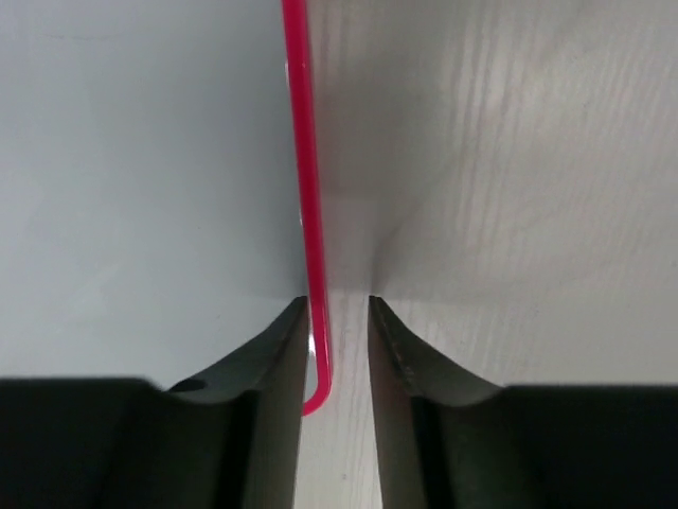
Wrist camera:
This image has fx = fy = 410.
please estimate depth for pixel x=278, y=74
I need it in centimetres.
The camera is 12.2 cm from pixel x=278, y=74.
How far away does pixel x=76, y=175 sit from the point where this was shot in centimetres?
Depth: 14.6 cm.
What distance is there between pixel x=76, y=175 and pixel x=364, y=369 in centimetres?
About 13.2 cm apart.
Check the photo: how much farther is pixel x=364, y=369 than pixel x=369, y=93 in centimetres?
Something like 5.2 cm.
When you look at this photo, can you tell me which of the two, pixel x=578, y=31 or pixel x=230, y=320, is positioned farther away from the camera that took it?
Pixel x=230, y=320 is further.
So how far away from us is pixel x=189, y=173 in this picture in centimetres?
Estimated at 14.1 cm.
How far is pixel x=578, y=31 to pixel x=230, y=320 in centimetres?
My estimate is 15.1 cm.
